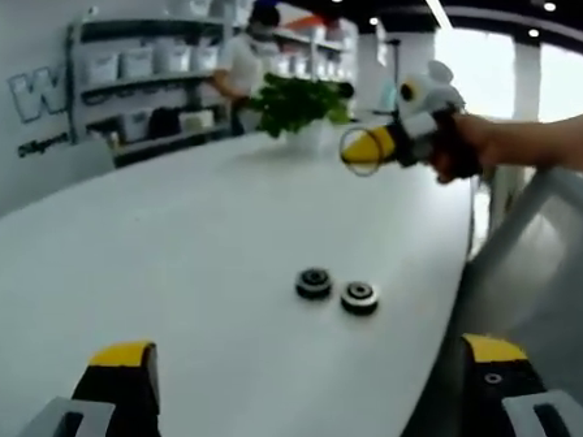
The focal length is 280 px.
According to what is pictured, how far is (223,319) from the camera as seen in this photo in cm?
27.9

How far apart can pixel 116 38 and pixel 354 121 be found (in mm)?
2326

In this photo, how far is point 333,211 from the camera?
0.521 m

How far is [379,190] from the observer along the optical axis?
2.041 feet

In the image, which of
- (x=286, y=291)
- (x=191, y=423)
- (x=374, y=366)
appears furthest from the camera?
(x=286, y=291)

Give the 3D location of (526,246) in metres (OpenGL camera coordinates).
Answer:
(0.282, -0.035, -0.243)

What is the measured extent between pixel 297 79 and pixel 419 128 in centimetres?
76.8

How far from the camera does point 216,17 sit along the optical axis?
2.146 metres

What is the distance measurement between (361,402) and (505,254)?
260 mm

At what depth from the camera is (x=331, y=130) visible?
1476 millimetres

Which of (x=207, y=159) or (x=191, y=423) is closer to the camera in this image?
(x=191, y=423)

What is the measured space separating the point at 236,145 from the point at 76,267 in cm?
95.7

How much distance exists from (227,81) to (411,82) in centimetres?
139.5

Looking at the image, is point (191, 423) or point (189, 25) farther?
point (189, 25)

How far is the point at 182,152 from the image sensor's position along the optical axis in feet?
3.782

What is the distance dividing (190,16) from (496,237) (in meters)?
2.591

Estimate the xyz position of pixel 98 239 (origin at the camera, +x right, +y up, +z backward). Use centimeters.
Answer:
(-37.7, -4.3, -44.3)

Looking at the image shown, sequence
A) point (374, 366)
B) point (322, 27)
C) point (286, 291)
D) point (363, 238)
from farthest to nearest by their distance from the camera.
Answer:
point (322, 27) > point (363, 238) > point (286, 291) > point (374, 366)

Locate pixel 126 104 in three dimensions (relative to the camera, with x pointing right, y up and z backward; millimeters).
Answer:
(-1594, 1083, -2157)

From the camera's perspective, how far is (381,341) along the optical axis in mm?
241

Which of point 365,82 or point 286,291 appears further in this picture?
point 365,82

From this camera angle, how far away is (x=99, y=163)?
104.2cm

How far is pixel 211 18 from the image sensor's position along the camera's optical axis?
1.946 metres
